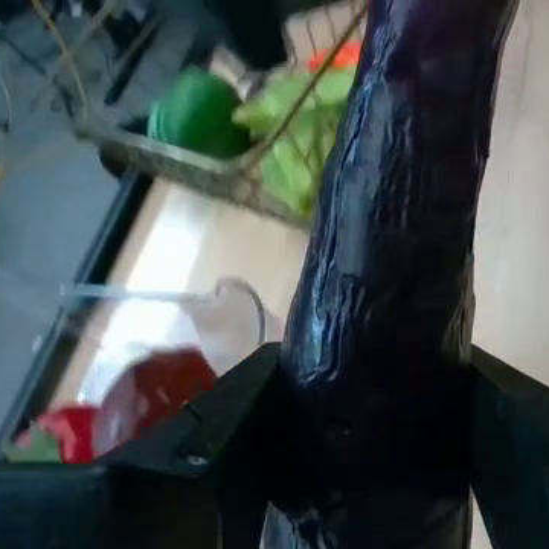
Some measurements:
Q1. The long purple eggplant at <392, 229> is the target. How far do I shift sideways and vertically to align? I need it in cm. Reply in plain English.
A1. 0.0 cm to the right and 3.5 cm up in the gripper's frame.

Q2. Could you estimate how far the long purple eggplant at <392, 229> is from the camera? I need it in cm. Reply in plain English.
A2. I'd say 8.0 cm.

